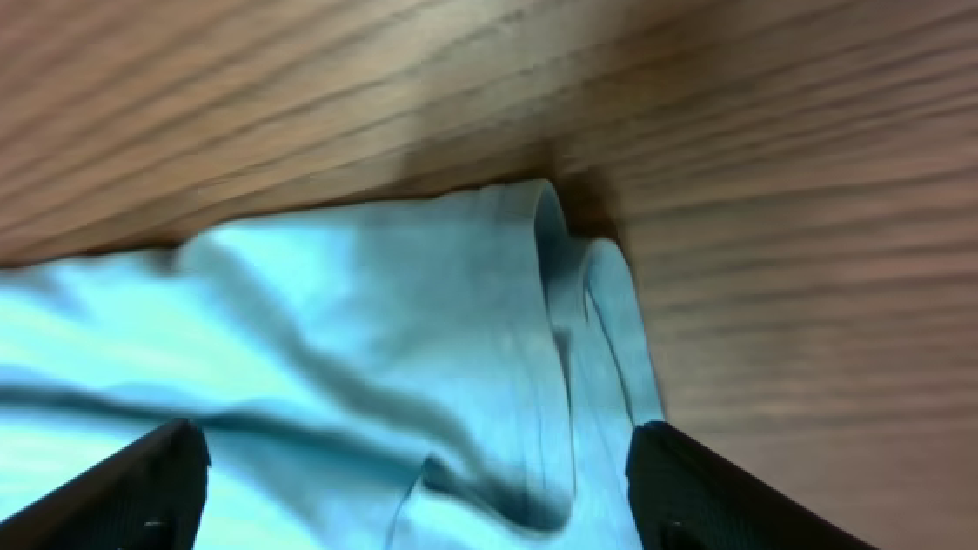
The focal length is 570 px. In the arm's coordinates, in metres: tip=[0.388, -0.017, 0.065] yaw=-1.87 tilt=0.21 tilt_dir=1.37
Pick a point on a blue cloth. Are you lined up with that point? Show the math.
Blue cloth: pixel (392, 343)
Spot straight below the gripper: (459, 301)
Gap right in the image ≈ -0.020 m
Gap up in the image ≈ -0.023 m
Image right, in the arm's axes = (cos(yaw), sin(yaw)) = (cos(-1.87), sin(-1.87)) = (-0.295, -0.956)
Image up, in the arm's axes = (-sin(yaw), cos(yaw)) = (0.956, -0.295)
Move = gap right × image right + gap up × image up = -0.020 × (-0.295, -0.956) + (-0.023) × (0.956, -0.295) = (-0.016, 0.026) m
Target = tip + move = (0.388, -0.017) + (-0.016, 0.026) = (0.372, 0.009) m
Distance to move = √((-0.016)² + 0.026²) = 0.031 m
Lined up (within 0.02 m)? 0.031 ≥ 0.02, so no
